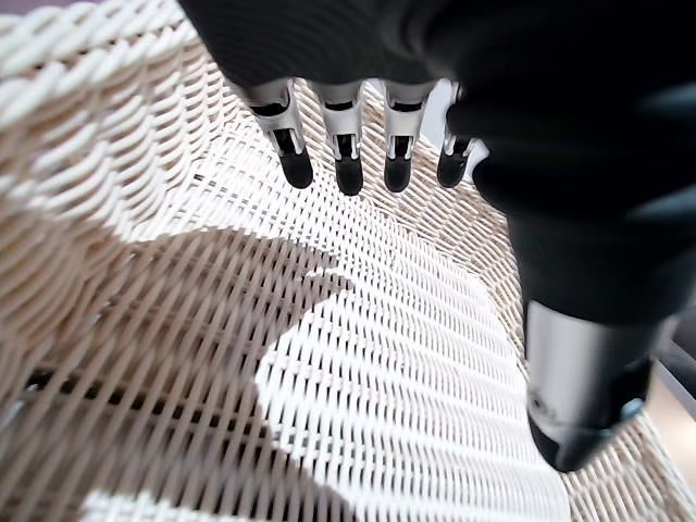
### camera to pixel x=101, y=489 distance pls
A rough figure will do.
~84 mm

### Distance to pixel x=323, y=141 exceeds distance to pixel x=557, y=398 by how much? A rough figure will do.
~179 mm

### What's the distance to pixel x=100, y=103 from the camera position? A rough figure will do.
~90 mm

### Between pixel x=145, y=301 and pixel x=101, y=489, what's the distance? A rough figure will do.
~57 mm

### what depth is pixel x=323, y=87 at
A rough figure will do.
~88 mm

